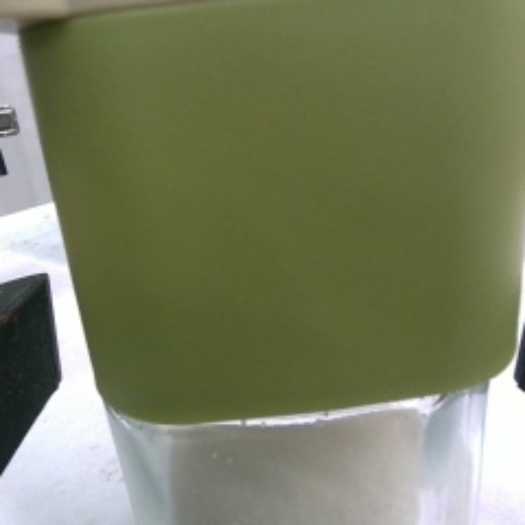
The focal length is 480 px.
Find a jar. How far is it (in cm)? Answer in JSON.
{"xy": [283, 197], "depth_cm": 4.9}
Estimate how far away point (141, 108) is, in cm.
4.6
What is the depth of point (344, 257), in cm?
5.1
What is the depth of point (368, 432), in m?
0.060
